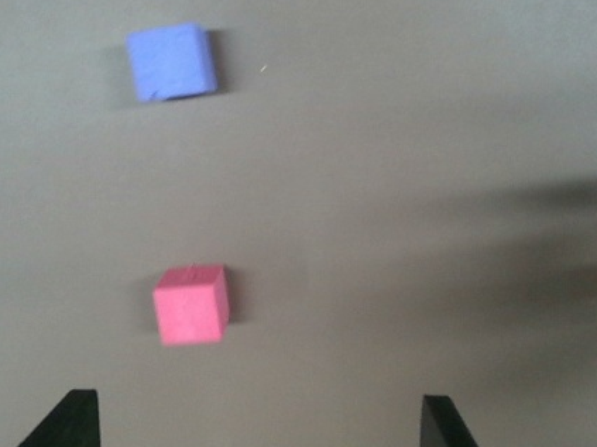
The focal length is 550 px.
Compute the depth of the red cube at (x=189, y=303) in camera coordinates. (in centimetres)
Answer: 53.2
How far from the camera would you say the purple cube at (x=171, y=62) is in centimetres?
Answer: 47.4
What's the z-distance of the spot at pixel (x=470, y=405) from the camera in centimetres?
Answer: 62.4
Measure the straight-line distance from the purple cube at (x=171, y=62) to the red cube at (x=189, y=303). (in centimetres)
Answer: 22.6
